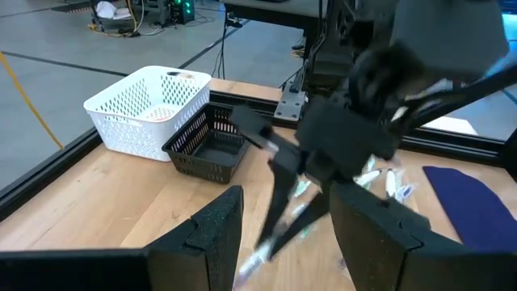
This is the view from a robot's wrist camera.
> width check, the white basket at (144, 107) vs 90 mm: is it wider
Yes
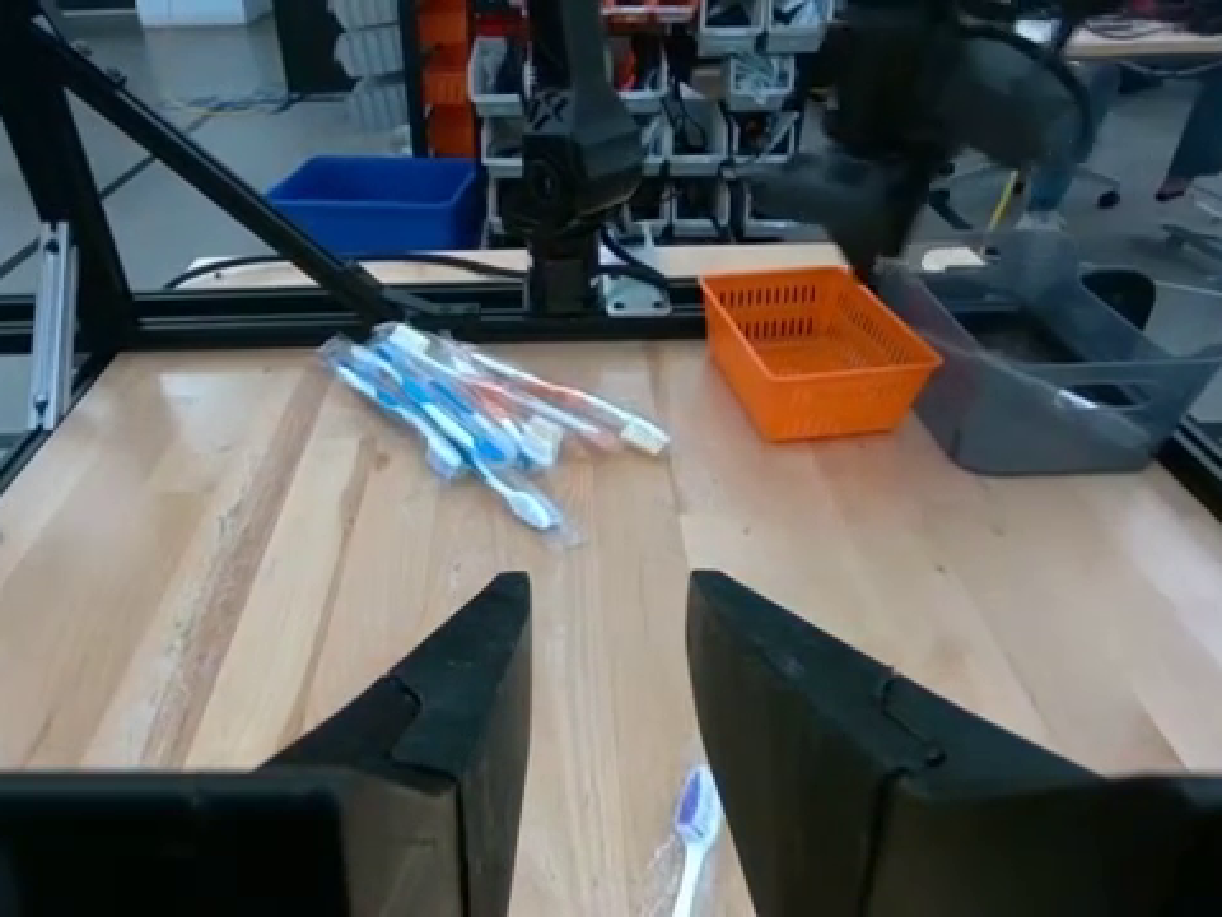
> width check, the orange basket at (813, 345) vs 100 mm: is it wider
Yes
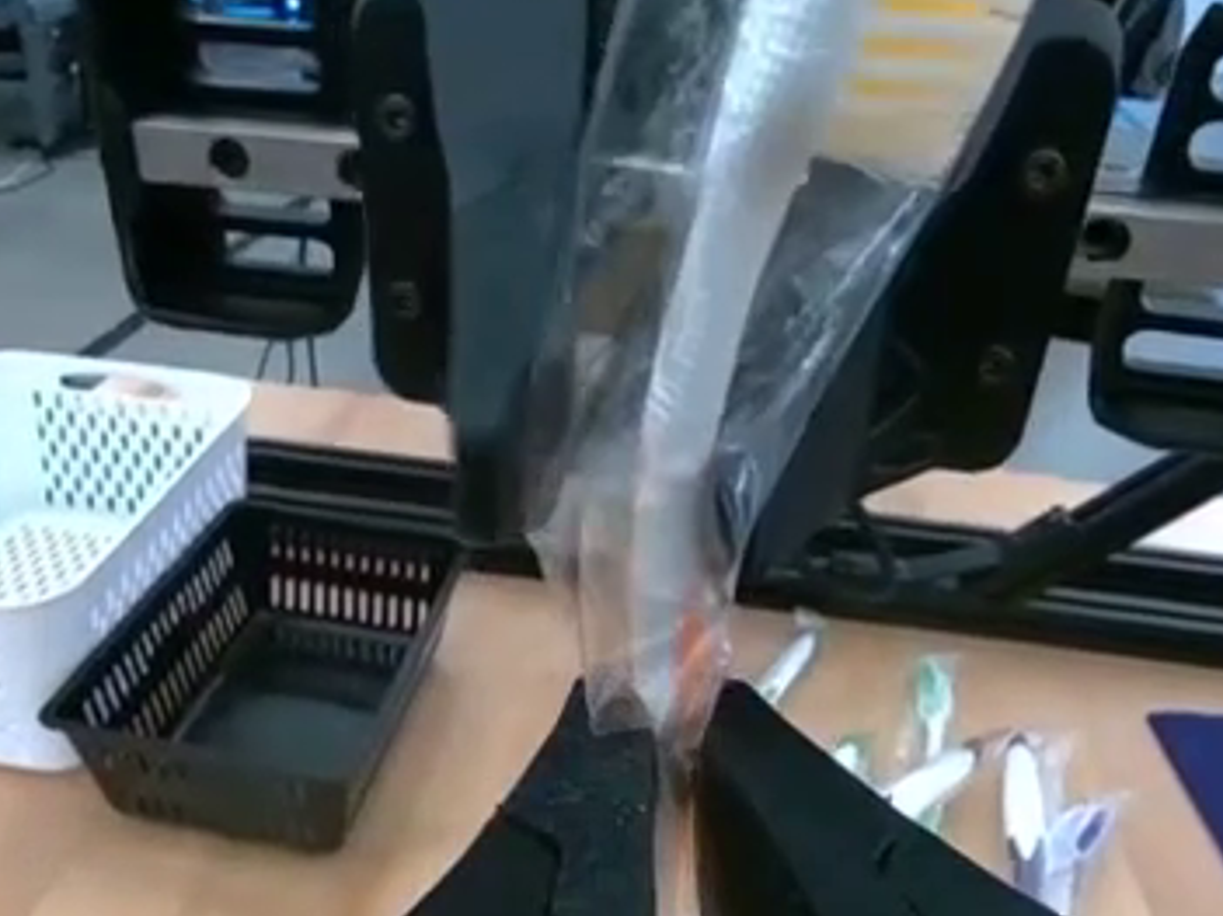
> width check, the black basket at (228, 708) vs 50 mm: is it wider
Yes
